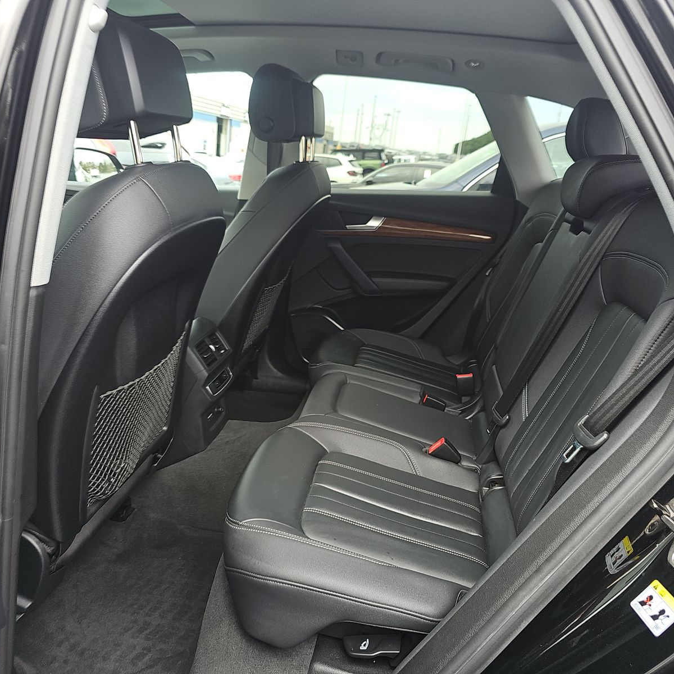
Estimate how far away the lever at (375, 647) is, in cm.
103.8
